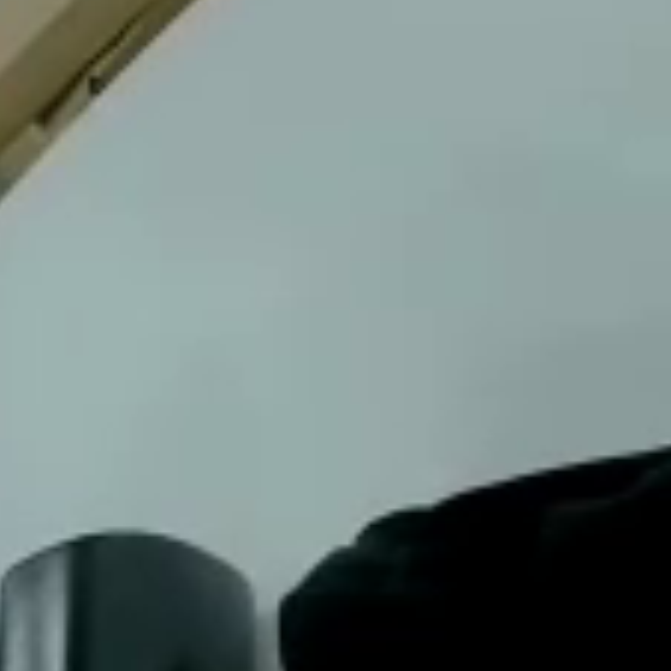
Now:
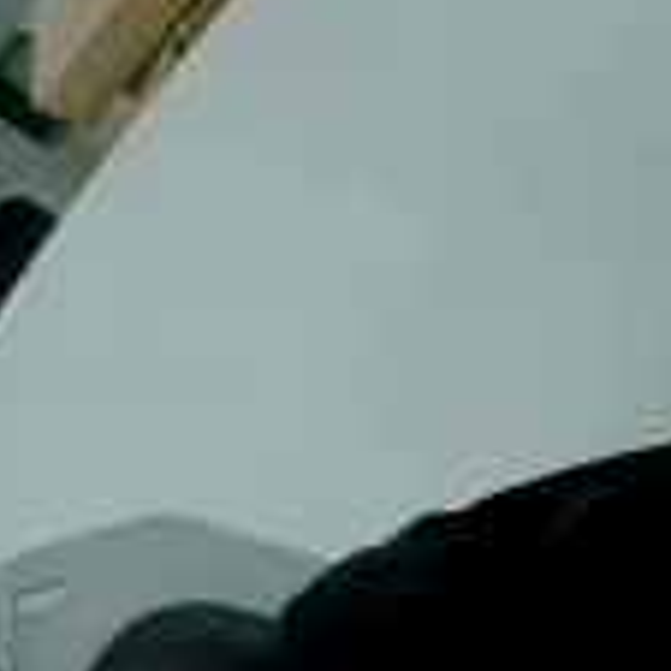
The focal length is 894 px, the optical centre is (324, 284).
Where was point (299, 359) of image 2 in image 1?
[191, 413]
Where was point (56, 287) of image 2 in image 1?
out of view
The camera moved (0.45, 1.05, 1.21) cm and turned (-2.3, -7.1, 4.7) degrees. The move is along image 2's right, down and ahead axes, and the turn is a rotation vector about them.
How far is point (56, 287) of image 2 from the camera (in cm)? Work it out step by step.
Match in image 1: out of view, so can't triangulate
Depth ≈ 55.4 cm
